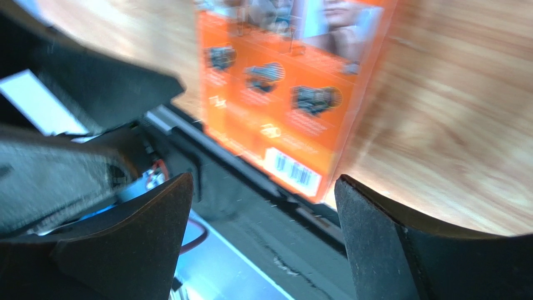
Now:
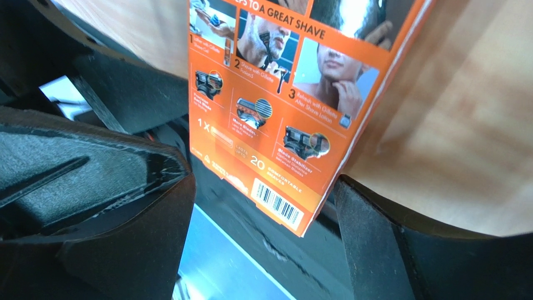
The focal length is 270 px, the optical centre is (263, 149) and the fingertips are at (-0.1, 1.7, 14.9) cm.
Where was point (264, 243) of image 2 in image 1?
[275, 260]
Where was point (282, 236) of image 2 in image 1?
[292, 253]
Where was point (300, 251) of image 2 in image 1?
[309, 267]
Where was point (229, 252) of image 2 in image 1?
[239, 266]
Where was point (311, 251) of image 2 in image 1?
[320, 268]
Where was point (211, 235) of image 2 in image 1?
[222, 251]
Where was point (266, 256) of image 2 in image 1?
[276, 271]
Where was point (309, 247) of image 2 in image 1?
[318, 264]
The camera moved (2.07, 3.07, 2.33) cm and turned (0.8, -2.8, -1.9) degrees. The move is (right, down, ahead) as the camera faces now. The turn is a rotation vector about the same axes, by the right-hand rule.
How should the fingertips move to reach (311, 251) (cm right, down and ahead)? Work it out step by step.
In image 1: (320, 268)
Lens distortion: small
Corrected for the turn = (320, 268) rotated by (-0.8, 2.8, 1.9) degrees = (330, 276)
Parallax in y = 276 - 251 = 25 px
Pixels from centre = 276 - 149 = 127 px
Depth = (focal length × move down - pixels from centre × move ahead) / parallax = (270 × 3.07 - 127 × 2.33) / 25 = (828.9 - 295.91) / 25 = 532.99 / 25 = 21.3 cm
Right of the camera = (x - centre x) × depth / focal length = (311 - 263) × 21.3 / 270 = 3.8 cm
Down from the camera = (y - centre y) × depth / focal length = (251 - 149) × 21.3 / 270 = 8.0 cm
Offset = (right, down, depth) - fingertips = (3.8, 8.0, 21.3) - (-0.1, 1.7, 14.9) = (3.9, 6.3, 6.4) cm
If I closed now, would that point be between the fingertips? no
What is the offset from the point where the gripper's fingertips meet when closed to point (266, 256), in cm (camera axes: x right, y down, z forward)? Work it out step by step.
In image 1: (276, 271)
Lens distortion: small
Corrected for the turn = (276, 271) rotated by (-0.8, 2.8, 1.9) degrees = (285, 277)
Parallax in y = 277 - 256 = 21 px
Pixels from centre = 277 - 149 = 128 px
Depth = (focal length × move down - pixels from centre × move ahead) / parallax = (270 × 3.07 - 128 × 2.33) / 21 = (828.9 - 298.24) / 21 = 530.66 / 21 = 25.3 cm
Right of the camera = (x - centre x) × depth / focal length = (266 - 263) × 25.3 / 270 = 0.3 cm
Down from the camera = (y - centre y) × depth / focal length = (256 - 149) × 25.3 / 270 = 10.0 cm
Offset = (right, down, depth) - fingertips = (0.3, 10.0, 25.3) - (-0.1, 1.7, 14.9) = (0.4, 8.3, 10.4) cm
If I closed now, would that point be between the fingertips? no
